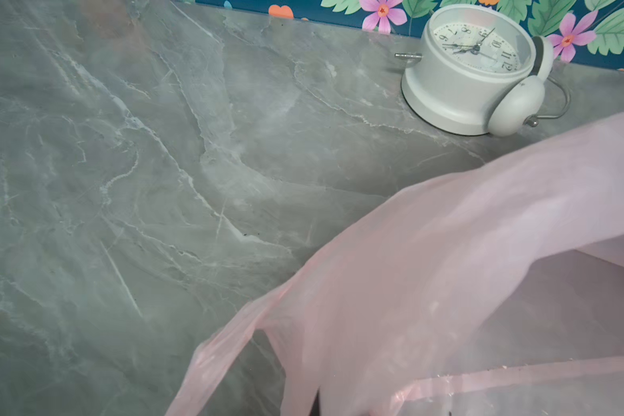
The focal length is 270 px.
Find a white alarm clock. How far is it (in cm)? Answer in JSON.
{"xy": [474, 80], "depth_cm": 22.6}
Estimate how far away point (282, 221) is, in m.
0.208
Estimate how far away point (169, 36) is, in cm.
28.7
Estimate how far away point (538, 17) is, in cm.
33.6
